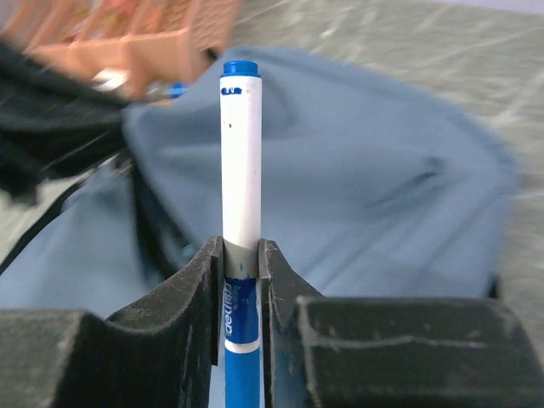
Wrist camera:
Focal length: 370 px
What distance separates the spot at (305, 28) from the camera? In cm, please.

about 50.6 cm

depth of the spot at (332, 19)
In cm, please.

about 50.3 cm

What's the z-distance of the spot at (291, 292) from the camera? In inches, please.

about 3.5 in

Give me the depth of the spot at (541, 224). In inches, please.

about 12.5 in

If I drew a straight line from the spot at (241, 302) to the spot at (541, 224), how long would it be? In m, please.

about 0.300 m

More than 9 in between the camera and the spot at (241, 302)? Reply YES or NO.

NO

